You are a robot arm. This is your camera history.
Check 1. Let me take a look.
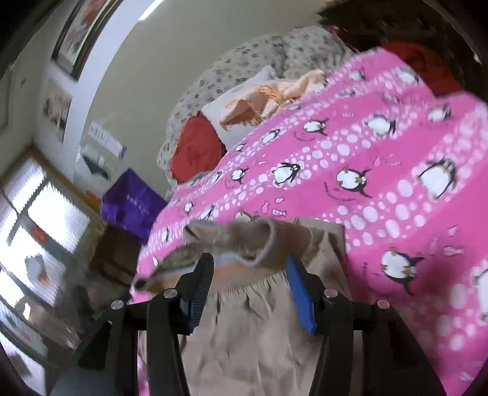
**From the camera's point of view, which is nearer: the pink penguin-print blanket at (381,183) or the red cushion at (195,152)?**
pink penguin-print blanket

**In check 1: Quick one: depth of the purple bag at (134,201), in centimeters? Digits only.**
78.6

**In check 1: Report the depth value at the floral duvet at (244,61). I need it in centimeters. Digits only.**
69.5

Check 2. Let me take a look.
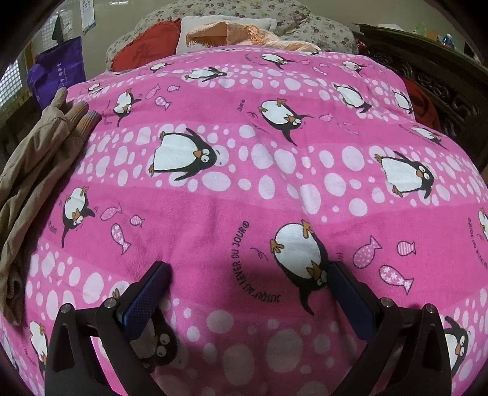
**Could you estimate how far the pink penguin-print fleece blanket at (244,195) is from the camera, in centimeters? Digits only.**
11.9

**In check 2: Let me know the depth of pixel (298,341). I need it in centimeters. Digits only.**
7.6

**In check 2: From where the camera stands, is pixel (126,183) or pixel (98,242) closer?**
pixel (98,242)

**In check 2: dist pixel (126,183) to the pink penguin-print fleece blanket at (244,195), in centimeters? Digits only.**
9.4

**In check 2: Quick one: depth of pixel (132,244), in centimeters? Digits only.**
10.5

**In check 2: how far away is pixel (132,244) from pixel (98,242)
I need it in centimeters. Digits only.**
3.3

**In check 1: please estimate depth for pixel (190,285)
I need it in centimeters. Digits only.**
8.2

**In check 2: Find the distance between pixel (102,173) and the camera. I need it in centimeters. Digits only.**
13.2

